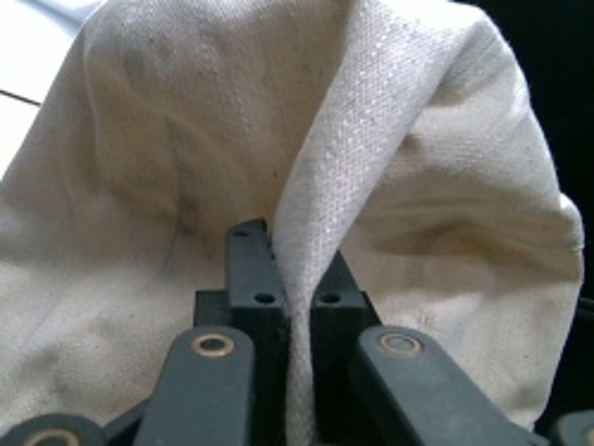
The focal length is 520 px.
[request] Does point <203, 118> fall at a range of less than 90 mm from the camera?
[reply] Nope.
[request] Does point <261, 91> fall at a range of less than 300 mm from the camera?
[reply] Yep.
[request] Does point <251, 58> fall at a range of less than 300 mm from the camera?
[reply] Yep.
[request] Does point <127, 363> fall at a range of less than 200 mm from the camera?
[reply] Yep.
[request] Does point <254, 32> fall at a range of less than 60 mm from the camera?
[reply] Nope.
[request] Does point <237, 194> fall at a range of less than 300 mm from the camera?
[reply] Yep.
